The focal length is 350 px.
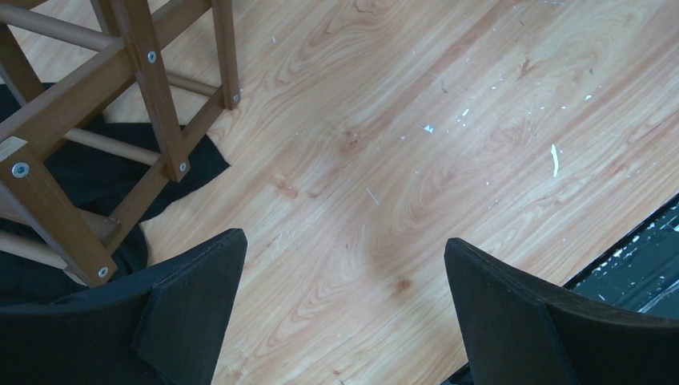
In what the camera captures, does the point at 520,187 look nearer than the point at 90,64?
No

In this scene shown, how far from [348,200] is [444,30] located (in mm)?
205

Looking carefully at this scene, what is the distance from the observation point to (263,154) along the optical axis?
0.384 metres

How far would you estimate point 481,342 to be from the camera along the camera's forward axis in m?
0.108

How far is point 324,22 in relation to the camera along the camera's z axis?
0.366 m

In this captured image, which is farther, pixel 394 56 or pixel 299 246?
pixel 299 246

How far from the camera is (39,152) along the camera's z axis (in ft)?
0.575

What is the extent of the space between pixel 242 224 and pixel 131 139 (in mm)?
157

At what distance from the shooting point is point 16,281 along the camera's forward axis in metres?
0.366

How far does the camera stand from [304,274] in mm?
393

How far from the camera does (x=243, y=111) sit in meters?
0.381

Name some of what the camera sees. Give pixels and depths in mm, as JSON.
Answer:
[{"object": "black cloth", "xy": [96, 176], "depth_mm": 346}]

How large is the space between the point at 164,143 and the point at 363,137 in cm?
19.3

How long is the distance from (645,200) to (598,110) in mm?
108

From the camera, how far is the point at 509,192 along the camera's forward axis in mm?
369

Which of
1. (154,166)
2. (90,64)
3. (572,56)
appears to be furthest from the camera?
(572,56)

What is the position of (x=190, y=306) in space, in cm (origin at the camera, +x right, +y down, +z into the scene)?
(-4.4, 3.1, 9.7)

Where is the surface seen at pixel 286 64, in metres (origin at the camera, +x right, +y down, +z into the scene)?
(-0.064, -0.142, 0.373)
